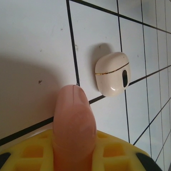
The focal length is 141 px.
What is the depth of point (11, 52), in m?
0.090
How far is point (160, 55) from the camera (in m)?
0.354
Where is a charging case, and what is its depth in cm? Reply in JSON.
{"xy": [112, 74], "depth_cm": 13.8}
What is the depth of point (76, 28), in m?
0.132
